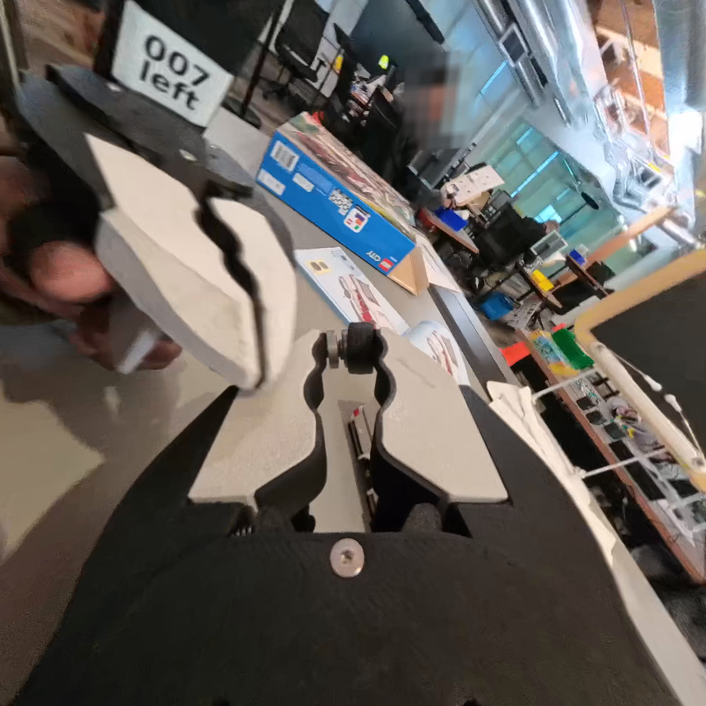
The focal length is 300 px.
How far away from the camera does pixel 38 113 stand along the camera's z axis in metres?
0.083

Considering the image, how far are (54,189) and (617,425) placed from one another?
1.994m

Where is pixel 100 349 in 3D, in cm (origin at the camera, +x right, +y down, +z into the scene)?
(-12.3, -0.2, 14.4)

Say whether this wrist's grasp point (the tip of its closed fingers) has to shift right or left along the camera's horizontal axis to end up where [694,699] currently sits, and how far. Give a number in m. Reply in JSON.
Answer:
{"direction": "right", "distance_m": 0.415}

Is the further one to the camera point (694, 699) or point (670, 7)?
point (670, 7)

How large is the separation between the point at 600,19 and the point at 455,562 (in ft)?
22.832

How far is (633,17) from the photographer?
366.6 cm

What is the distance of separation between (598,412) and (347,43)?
380.5cm

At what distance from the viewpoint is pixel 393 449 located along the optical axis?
73 mm

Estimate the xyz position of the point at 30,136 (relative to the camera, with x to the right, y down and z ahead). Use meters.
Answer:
(-0.085, -0.057, 0.078)

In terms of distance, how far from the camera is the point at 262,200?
151mm

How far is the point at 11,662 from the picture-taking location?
11.1 centimetres

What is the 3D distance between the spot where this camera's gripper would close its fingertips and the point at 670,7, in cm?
411.4

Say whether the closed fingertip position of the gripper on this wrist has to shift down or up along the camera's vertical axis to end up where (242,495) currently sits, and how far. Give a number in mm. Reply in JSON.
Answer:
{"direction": "down", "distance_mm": 39}

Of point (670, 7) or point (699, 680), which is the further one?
point (670, 7)

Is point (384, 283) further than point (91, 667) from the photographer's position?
Yes

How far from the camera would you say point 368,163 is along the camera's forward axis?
2.260 metres

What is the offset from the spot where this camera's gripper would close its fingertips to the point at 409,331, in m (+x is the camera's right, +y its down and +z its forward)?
(0.081, -0.022, 0.276)

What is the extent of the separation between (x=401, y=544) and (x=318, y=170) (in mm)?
481

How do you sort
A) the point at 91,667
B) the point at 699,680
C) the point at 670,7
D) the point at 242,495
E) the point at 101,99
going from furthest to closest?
the point at 670,7
the point at 699,680
the point at 101,99
the point at 242,495
the point at 91,667

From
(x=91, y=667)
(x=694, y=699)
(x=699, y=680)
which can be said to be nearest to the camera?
(x=91, y=667)

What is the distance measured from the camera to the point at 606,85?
183.78 inches

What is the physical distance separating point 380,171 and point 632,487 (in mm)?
2322

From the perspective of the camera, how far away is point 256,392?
90 mm

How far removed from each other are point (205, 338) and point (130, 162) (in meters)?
0.069

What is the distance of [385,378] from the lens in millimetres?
98

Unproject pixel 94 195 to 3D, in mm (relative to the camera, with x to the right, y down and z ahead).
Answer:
(-65, -40, 75)
